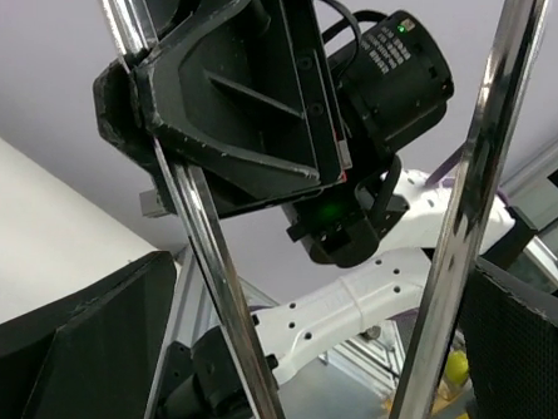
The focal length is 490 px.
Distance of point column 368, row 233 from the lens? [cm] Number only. 29.7
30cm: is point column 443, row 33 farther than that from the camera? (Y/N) Y
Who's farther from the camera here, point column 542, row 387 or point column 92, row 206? point column 92, row 206
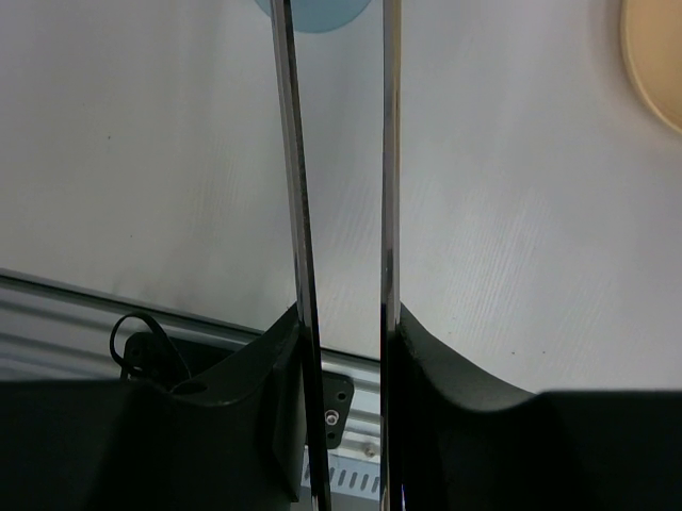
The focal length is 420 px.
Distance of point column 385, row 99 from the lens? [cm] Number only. 32.4
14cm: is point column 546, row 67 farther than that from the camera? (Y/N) Y
